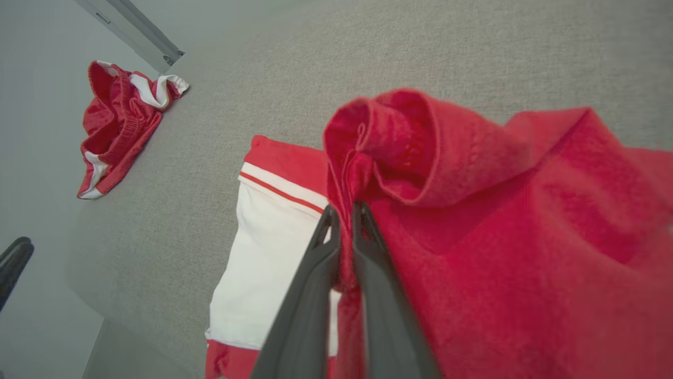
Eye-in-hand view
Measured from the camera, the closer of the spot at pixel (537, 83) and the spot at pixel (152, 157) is the spot at pixel (537, 83).
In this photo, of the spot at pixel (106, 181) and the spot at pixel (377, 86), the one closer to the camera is the spot at pixel (377, 86).
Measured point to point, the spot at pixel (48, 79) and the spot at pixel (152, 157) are 22.9 inches apart.
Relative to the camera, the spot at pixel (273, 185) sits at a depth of 7.9 inches.
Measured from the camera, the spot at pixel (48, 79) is 24.0 inches away.
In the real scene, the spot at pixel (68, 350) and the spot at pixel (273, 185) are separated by 34.6 inches, point to point.
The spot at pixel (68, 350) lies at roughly 24.6 inches from the camera.
